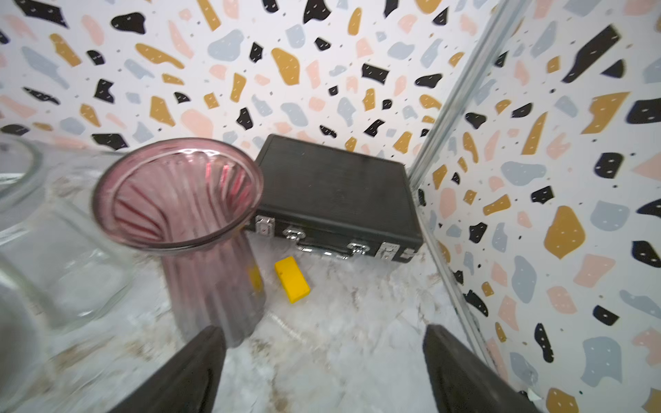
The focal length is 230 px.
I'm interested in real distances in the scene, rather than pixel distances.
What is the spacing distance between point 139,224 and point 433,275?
0.412 m

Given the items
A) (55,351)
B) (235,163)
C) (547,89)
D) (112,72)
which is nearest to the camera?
(235,163)

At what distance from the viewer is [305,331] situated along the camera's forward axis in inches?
12.01

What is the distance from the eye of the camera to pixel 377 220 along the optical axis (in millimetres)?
364

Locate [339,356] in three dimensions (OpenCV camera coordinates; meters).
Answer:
(0.018, 0.180, 0.295)

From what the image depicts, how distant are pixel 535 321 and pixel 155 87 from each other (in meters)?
0.691

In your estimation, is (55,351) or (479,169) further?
(479,169)

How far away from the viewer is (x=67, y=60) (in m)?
0.364

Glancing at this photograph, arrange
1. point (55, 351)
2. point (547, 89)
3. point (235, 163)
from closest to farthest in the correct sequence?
point (235, 163), point (55, 351), point (547, 89)

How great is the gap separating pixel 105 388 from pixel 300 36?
1.608ft

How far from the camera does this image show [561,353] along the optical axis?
29.5 cm

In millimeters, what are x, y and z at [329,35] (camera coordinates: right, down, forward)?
(7, -262, 384)

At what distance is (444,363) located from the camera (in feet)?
0.264

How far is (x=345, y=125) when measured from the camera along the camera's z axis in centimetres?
49.3

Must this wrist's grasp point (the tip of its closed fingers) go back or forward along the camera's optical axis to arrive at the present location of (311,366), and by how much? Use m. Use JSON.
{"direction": "forward", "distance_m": 0.187}

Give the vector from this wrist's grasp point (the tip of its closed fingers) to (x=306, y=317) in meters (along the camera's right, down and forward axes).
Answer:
(-0.026, 0.092, 0.222)

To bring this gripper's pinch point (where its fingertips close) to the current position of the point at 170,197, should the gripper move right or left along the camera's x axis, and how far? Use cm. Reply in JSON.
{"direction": "left", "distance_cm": 11.9}

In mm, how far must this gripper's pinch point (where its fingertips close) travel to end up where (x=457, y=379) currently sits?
47

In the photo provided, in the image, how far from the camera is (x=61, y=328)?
0.257 m

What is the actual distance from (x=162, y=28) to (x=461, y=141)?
1.825 feet

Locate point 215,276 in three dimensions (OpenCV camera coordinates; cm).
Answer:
(-8.8, 5.3, 18.5)

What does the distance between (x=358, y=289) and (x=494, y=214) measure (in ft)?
0.864

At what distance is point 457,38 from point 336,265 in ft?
1.386

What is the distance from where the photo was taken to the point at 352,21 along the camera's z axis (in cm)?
37.3

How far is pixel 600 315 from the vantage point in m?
0.264

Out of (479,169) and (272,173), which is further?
(479,169)

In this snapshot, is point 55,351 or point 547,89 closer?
point 55,351
